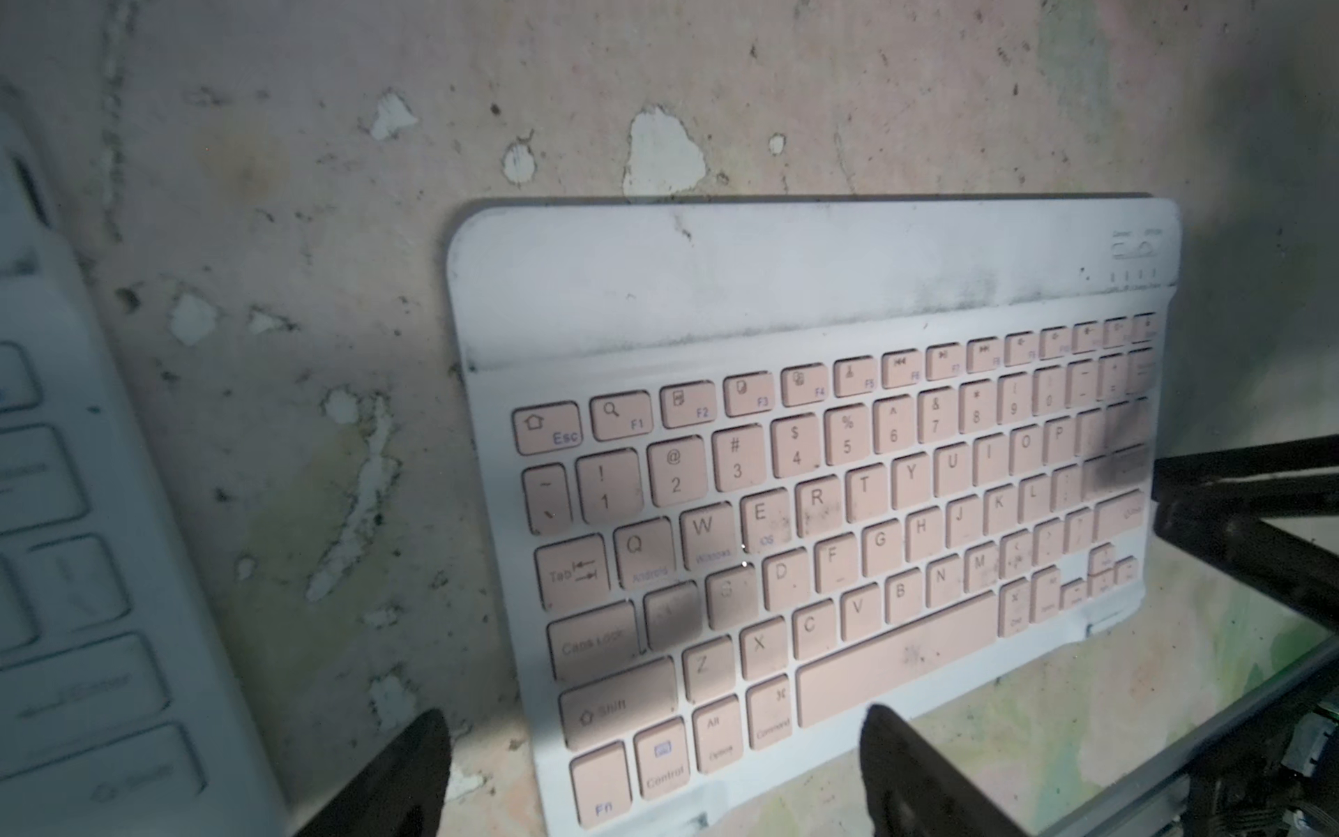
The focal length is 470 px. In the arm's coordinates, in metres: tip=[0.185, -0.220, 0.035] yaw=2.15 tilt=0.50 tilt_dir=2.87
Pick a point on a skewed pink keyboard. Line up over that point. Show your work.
Skewed pink keyboard: pixel (959, 460)
Where the gripper would land: (625, 640)
Offset right in the picture: about 0.108 m
Offset up in the picture: about 0.036 m
Picture right, in the arm's axes = (cos(yaw), sin(yaw)) = (cos(2.15), sin(2.15)) = (-0.547, 0.837)
Picture up, in the arm's axes = (-sin(yaw), cos(yaw)) = (-0.837, -0.547)
Move = offset right * picture right + offset up * picture up = 0.108 * (-0.547, 0.837) + 0.036 * (-0.837, -0.547) = (-0.089, 0.071) m
Target = tip + move = (0.185, -0.220) + (-0.089, 0.071) = (0.096, -0.149) m
Distance to move = sqrt((-0.089)^2 + 0.071^2) = 0.114 m
Already lined up (within 0.02 m)? 0.114 >= 0.02, so no
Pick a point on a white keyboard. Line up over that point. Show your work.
White keyboard: pixel (816, 416)
Where the gripper would land: (625, 640)
Offset right in the picture: about 0.053 m
Offset up in the picture: about 0.050 m
Picture right, in the arm's axes = (cos(yaw), sin(yaw)) = (cos(2.15), sin(2.15)) = (-0.547, 0.837)
Picture up, in the arm's axes = (-sin(yaw), cos(yaw)) = (-0.837, -0.547)
Move = offset right * picture right + offset up * picture up = 0.053 * (-0.547, 0.837) + 0.050 * (-0.837, -0.547) = (-0.071, 0.017) m
Target = tip + move = (0.185, -0.220) + (-0.071, 0.017) = (0.114, -0.203) m
Distance to move = sqrt((-0.071)^2 + 0.017^2) = 0.073 m
Already lined up (within 0.02 m)? 0.073 >= 0.02, so no
